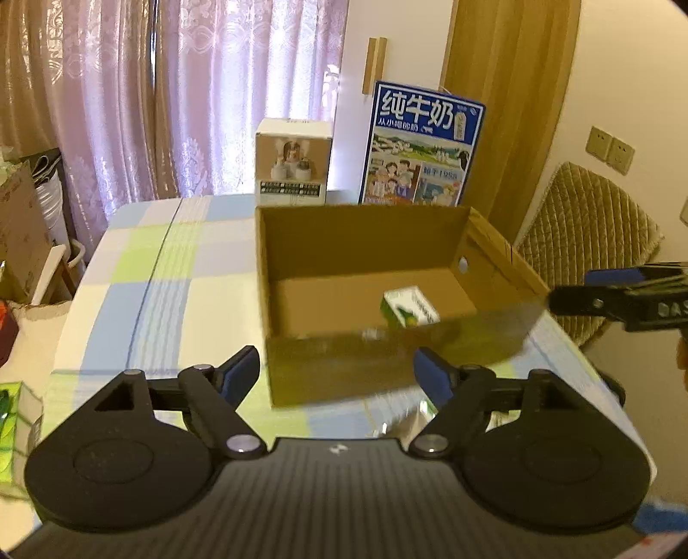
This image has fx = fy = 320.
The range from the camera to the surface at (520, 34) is 57 centimeters.
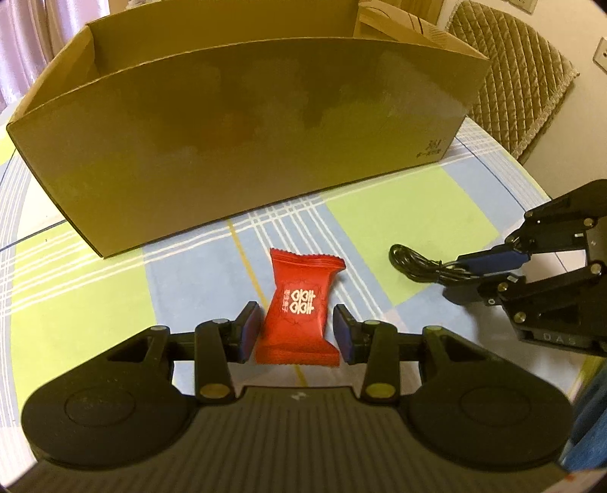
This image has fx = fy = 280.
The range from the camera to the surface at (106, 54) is 20 centimeters.
